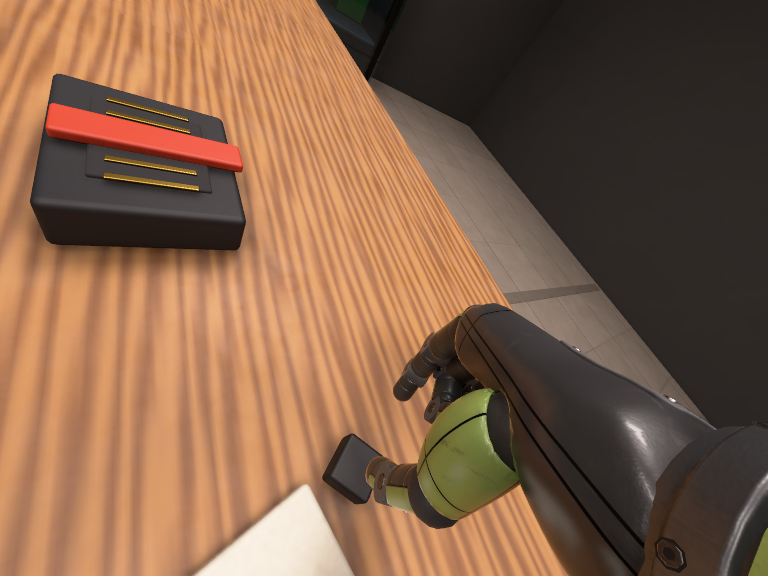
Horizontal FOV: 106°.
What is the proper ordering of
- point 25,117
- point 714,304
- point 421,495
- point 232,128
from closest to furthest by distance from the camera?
point 421,495 → point 25,117 → point 232,128 → point 714,304

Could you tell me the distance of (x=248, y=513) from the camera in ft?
0.611

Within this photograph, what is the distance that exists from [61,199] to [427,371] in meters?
0.267

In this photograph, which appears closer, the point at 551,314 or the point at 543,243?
the point at 551,314

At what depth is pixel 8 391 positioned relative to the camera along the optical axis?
164mm

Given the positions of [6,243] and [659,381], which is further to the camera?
[659,381]

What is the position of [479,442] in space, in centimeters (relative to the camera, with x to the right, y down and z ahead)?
(2.8, 4.6, 8.6)

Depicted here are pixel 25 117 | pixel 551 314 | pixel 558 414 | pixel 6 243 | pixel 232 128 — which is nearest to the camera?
pixel 558 414

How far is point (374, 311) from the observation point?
33.9 cm

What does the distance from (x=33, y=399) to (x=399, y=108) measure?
4.197 m

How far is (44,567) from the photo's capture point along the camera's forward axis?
139 millimetres

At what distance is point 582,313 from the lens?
291.7 cm

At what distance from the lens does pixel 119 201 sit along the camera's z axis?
211 mm

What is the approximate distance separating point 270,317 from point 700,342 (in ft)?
14.545

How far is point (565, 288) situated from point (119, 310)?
11.584ft

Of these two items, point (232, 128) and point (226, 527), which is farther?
point (232, 128)

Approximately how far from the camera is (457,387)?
6.52 inches

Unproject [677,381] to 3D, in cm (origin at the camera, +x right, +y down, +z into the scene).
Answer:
(323.1, 102.9, 317.6)

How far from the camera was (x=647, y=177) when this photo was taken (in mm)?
3293

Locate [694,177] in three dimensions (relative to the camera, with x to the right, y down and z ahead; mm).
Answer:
(3238, -1152, 3009)

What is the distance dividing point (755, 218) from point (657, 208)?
0.716m

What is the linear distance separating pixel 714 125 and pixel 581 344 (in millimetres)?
2674

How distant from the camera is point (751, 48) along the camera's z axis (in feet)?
8.828
